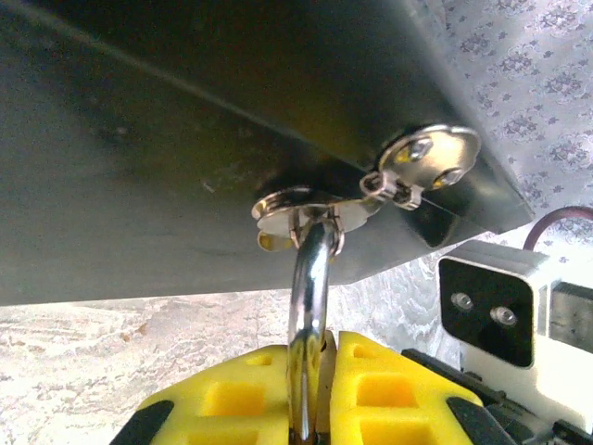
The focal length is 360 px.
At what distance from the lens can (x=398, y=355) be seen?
0.080 m

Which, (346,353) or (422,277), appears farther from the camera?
(422,277)

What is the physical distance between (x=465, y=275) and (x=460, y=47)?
2.304 feet

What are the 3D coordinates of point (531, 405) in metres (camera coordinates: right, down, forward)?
(0.095, 0.075, 0.149)

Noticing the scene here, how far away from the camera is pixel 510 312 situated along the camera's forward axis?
0.139 meters

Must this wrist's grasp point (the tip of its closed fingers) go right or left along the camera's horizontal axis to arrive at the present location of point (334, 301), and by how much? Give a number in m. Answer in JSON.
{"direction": "right", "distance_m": 0.025}

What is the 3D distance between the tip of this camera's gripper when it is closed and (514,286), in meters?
0.089

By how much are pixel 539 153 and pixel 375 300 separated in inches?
18.58

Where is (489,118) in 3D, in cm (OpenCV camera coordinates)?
(34.5, -19.2, 66.0)

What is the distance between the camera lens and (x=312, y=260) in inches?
2.54

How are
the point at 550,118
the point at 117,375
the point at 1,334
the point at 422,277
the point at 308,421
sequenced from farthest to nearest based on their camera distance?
the point at 550,118 > the point at 422,277 > the point at 117,375 > the point at 1,334 > the point at 308,421

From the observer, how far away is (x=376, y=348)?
8.3 centimetres

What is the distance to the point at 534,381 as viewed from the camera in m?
0.145

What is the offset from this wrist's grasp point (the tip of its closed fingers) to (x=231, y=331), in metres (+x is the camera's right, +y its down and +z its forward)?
(-0.039, 0.023, 0.102)

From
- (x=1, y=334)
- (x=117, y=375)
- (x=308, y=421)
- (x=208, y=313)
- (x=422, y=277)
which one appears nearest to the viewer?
(x=308, y=421)

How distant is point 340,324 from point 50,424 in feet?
0.657

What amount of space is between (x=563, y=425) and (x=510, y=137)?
611mm

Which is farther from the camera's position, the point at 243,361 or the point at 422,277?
the point at 422,277

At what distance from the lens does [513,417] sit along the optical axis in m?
0.141

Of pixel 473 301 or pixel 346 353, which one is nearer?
pixel 346 353

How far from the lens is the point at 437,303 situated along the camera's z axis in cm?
49.5

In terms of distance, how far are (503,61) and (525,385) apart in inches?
26.70

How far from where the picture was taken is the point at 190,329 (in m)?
0.175

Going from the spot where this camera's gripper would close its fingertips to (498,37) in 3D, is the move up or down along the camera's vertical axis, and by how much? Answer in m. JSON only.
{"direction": "up", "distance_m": 0.376}

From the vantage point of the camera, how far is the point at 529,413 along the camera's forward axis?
0.147m

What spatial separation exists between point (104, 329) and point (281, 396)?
0.108m

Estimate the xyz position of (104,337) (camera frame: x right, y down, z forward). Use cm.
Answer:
(-7.8, 4.5, 14.2)
